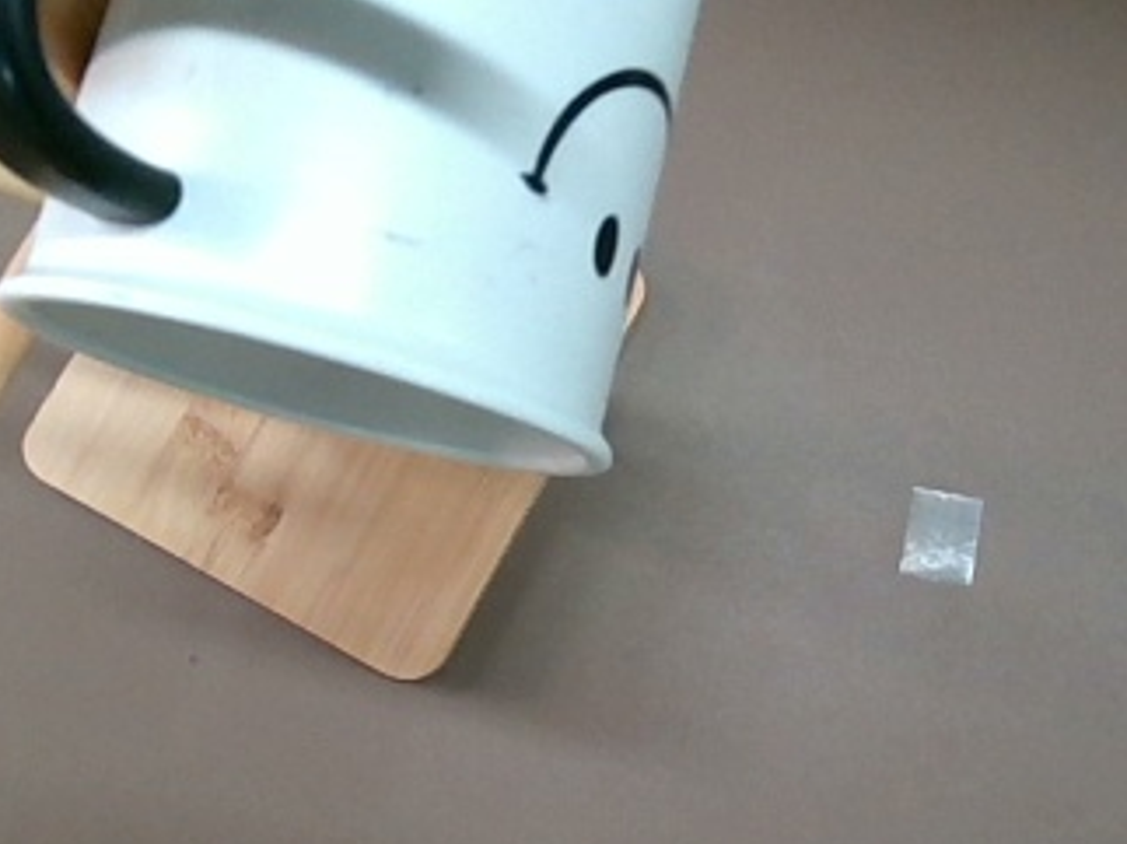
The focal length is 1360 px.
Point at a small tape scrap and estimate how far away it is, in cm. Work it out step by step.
Pixel: (943, 534)
Edges: (934, 583), (949, 493)
Span in the image = √((949 − 934)² + (583 − 493)²) = 91 px
Real span ≈ 3.1 cm
Distance = focal length × real span / span in the image = 1360 × 3.1 / 91 = 46.3 cm
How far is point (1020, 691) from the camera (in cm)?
44.4
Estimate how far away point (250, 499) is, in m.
0.447
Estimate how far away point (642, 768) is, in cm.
44.1
